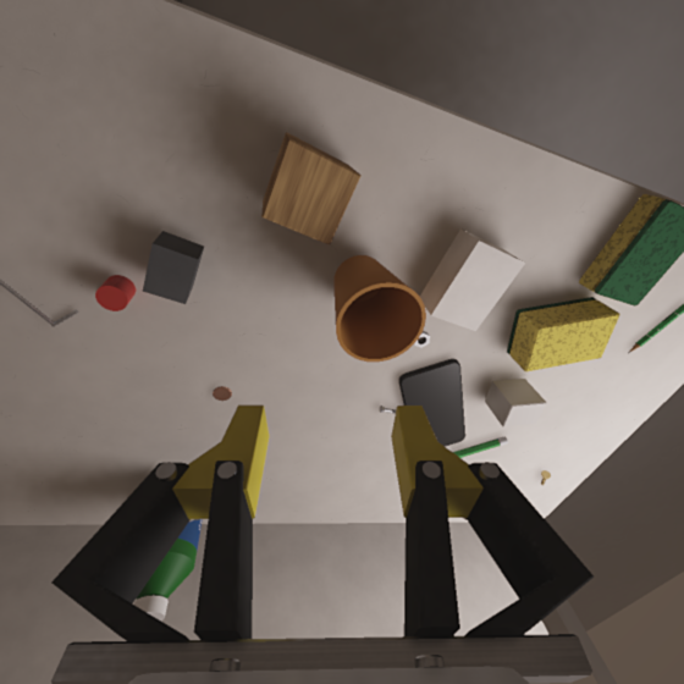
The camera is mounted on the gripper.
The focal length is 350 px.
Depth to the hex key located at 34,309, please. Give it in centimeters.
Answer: It's 29 centimeters away.
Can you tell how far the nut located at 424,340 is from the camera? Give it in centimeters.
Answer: Close to 38 centimeters.
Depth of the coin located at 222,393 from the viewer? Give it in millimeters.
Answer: It's 377 millimeters away.
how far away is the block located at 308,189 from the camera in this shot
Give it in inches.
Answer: 9 inches.
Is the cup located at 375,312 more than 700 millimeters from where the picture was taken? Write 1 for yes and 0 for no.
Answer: 0
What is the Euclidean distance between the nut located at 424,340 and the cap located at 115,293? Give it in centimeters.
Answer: They're about 29 centimeters apart.
